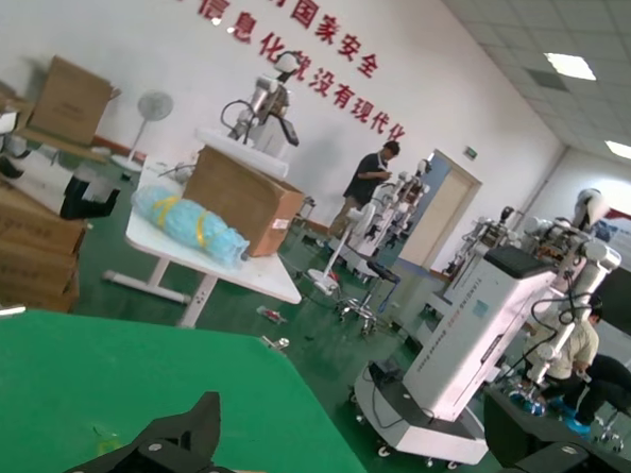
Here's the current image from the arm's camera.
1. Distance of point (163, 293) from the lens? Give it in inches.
93.9
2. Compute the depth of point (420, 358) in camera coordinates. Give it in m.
2.291
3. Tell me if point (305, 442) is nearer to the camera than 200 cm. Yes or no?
Yes.
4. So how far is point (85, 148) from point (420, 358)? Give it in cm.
386.5
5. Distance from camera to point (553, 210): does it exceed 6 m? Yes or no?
Yes.
